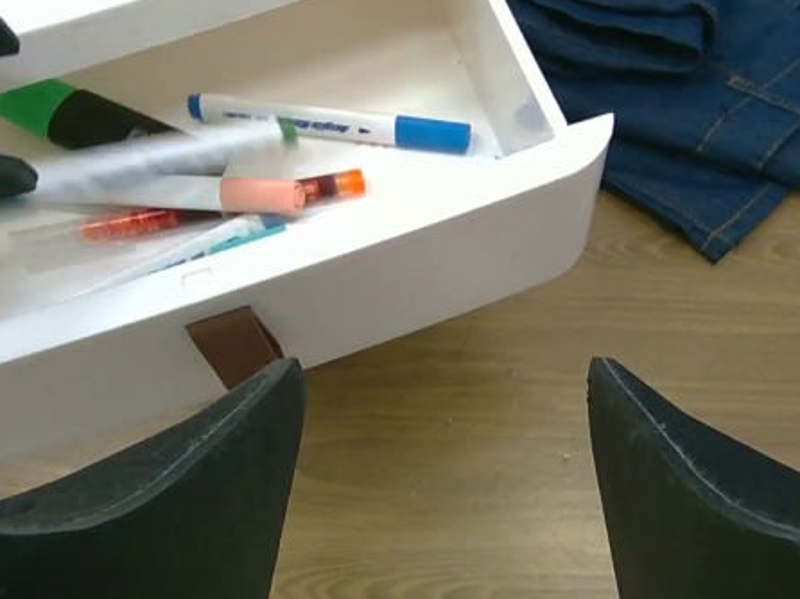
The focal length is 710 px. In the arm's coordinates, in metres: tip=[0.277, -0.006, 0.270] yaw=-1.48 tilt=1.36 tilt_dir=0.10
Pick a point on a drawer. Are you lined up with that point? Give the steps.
Drawer: pixel (13, 364)
Spot straight below the gripper: (491, 543)
Error right in the image ≈ -0.128 m
Error up in the image ≈ 0.022 m
Image right, in the arm's axes = (cos(yaw), sin(yaw)) = (cos(-1.48), sin(-1.48)) = (0.091, -0.996)
Image up, in the arm's axes = (-sin(yaw), cos(yaw)) = (0.996, 0.091)
Move = error right × image right + error up × image up = -0.128 × (0.091, -0.996) + 0.022 × (0.996, 0.091) = (0.010, 0.129) m
New position = tip + move = (0.277, -0.006) + (0.010, 0.129) = (0.287, 0.123) m
Distance to move = √(0.010² + 0.129²) = 0.129 m
Lined up (within 0.02 m)? 0.129 ≥ 0.02, so no
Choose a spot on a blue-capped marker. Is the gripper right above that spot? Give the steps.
Blue-capped marker: pixel (404, 131)
Spot straight below the gripper: (491, 543)
Error right in the image ≈ -0.026 m
Error up in the image ≈ 0.138 m
Image right, in the arm's axes = (cos(yaw), sin(yaw)) = (cos(-1.48), sin(-1.48)) = (0.091, -0.996)
Image up, in the arm's axes = (-sin(yaw), cos(yaw)) = (0.996, 0.091)
Move = error right × image right + error up × image up = -0.026 × (0.091, -0.996) + 0.138 × (0.996, 0.091) = (0.135, 0.038) m
New position = tip + move = (0.277, -0.006) + (0.135, 0.038) = (0.412, 0.032) m
Distance to move = √(0.135² + 0.038²) = 0.140 m
Lined up (within 0.02 m)? 0.140 ≥ 0.02, so no
